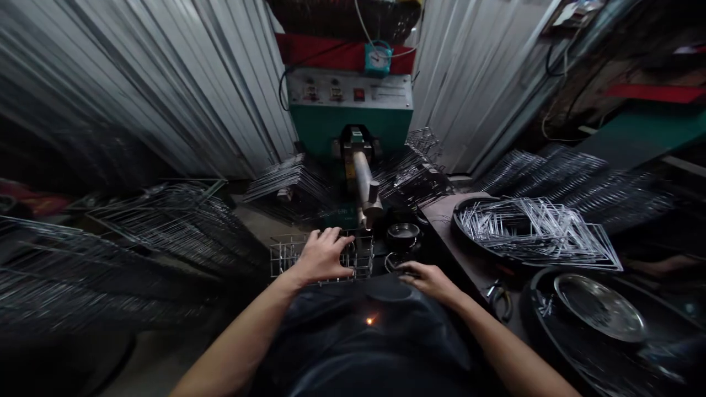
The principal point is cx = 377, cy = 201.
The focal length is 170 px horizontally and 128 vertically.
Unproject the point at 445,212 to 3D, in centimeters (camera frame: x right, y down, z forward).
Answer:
(32.2, 6.7, 82.5)

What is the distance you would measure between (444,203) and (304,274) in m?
0.76

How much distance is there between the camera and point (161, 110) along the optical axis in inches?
34.59

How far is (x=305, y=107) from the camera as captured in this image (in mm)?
484

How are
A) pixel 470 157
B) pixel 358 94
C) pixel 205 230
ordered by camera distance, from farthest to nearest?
pixel 470 157 > pixel 205 230 > pixel 358 94

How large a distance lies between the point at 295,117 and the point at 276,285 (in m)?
0.55

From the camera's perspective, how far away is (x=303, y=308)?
17.24 inches

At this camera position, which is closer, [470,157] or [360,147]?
[360,147]

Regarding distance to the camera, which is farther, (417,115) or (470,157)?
(470,157)

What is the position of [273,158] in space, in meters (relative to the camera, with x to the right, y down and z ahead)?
(-0.751, -0.413, 1.259)

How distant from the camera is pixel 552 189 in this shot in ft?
3.96

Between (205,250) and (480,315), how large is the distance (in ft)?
3.02

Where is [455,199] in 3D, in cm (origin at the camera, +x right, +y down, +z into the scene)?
(39.8, -1.3, 89.1)

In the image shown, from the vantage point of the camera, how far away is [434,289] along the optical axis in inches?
12.17

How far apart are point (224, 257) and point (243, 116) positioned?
969 millimetres

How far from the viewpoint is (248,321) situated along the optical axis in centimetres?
24.5

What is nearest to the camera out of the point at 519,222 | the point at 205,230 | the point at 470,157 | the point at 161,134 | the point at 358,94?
the point at 358,94

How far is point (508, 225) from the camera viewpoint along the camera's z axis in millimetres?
742

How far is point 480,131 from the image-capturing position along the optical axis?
136.4 centimetres

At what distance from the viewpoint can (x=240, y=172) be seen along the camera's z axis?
4.412 ft

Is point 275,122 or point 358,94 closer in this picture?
point 358,94

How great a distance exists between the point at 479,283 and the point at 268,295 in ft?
1.99

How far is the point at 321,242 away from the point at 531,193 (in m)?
1.58
